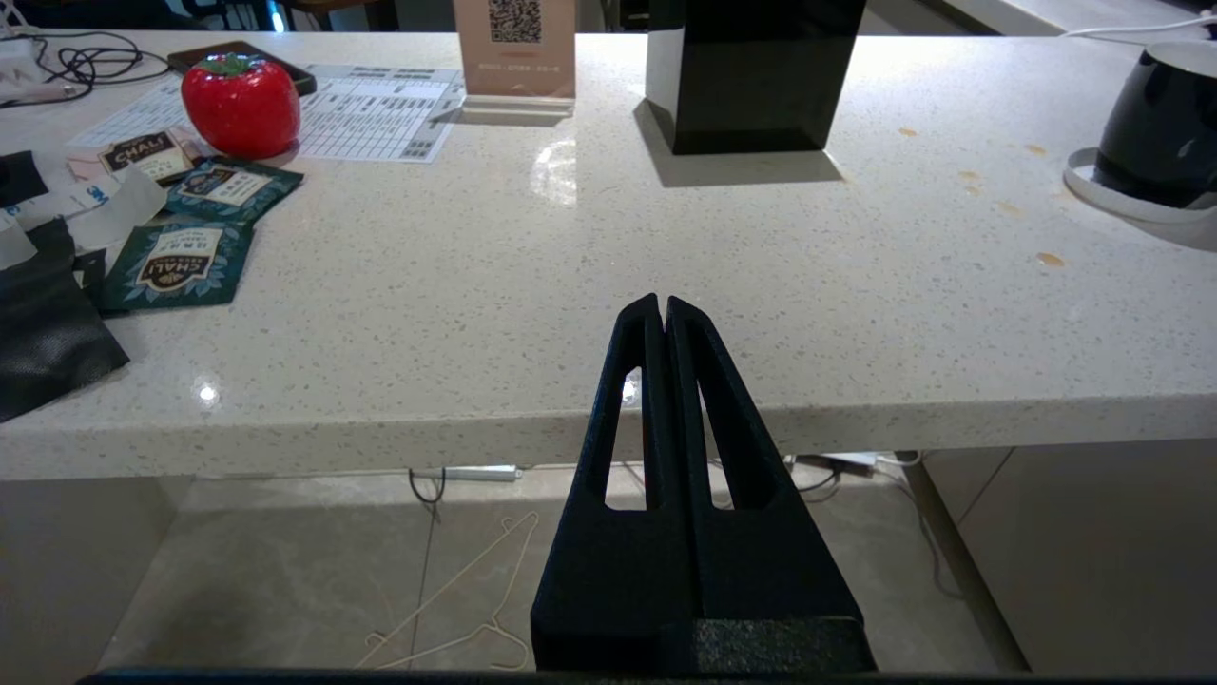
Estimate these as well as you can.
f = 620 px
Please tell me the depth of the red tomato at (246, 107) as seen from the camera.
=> approximately 0.460 meters
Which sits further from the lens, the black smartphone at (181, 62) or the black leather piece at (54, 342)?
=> the black smartphone
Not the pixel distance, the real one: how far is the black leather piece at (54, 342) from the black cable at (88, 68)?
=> approximately 0.498 meters
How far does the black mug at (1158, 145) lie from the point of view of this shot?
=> approximately 0.432 meters
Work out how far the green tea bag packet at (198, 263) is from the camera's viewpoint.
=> approximately 0.382 meters
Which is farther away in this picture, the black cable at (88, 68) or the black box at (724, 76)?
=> the black cable
